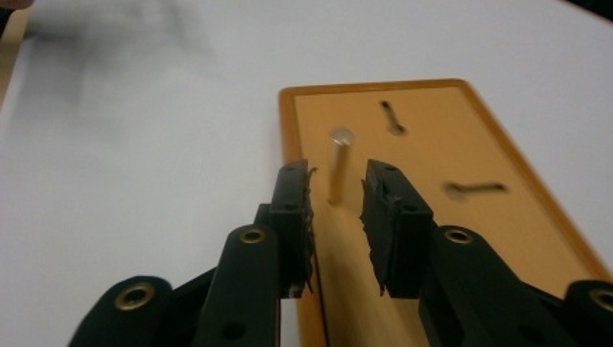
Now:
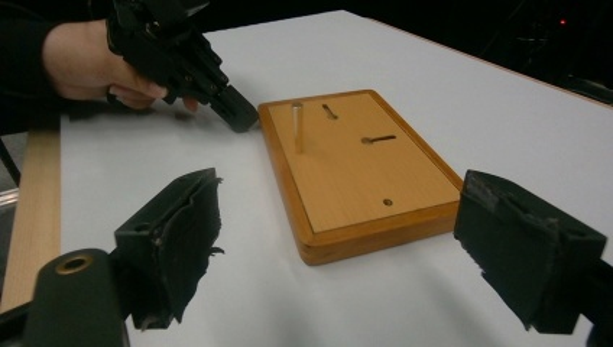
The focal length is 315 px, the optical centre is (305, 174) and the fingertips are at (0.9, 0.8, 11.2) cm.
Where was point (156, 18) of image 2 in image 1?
out of view
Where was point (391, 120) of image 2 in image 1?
[496, 149]
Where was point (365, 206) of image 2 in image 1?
out of view
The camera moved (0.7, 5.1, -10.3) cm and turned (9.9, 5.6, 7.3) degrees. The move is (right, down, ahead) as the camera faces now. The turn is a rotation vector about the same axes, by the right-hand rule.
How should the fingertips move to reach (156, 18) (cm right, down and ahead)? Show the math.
In image 1: out of view, so can't triangulate
Estimated depth ~ 23.7 cm
Right of the camera ~ -11.3 cm
Down from the camera ~ -11.9 cm
From the fingertips = (right, down, depth) - fingertips = (-11.3, -11.9, 23.7) - (0.9, 0.8, 11.2) = (-12.2, -12.7, 12.5) cm
Between the fingers? no
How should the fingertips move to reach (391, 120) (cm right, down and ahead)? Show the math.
In image 1: (496, 149)
Lens distortion: small
With the camera's turn undone = (496, 149) rotated by (-9.9, -5.6, -7.3) degrees = (454, 182)
Parallax in x = 454 - 391 = 63 px
Pixels from centre = 454 - 305 = 149 px
Depth = (focal length * move right - pixels from centre * move ahead) / parallax = (315 * 0.7 - 149 * (-10.3)) / 63 = (220.5 - (-1534.7)) / 63 = 1755.2 / 63 = 27.9 cm
Right of the camera = (x - centre x) * depth / focal length = (391 - 305) * 27.9 / 315 = 7.6 cm
Down from the camera = (y - centre y) * depth / focal length = (120 - 174) * 27.9 / 315 = -4.8 cm
From the fingertips = (right, down, depth) - fingertips = (7.6, -4.8, 27.9) - (0.9, 0.8, 11.2) = (6.7, -5.6, 16.7) cm
Between the fingers? no
